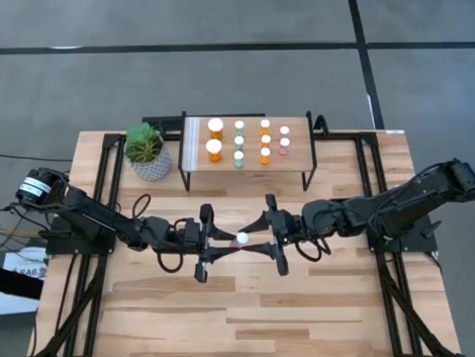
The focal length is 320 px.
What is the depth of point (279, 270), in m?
0.665
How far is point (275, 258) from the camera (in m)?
0.676
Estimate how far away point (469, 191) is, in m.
0.670
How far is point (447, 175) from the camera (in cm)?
69.7
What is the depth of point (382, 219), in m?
0.920
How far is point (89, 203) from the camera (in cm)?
69.7
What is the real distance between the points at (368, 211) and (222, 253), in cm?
34.1
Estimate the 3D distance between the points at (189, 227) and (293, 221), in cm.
23.0
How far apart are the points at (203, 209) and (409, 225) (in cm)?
56.1
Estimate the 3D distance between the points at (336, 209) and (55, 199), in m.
0.610
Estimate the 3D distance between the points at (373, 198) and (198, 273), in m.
0.413
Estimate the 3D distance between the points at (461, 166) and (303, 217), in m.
0.349
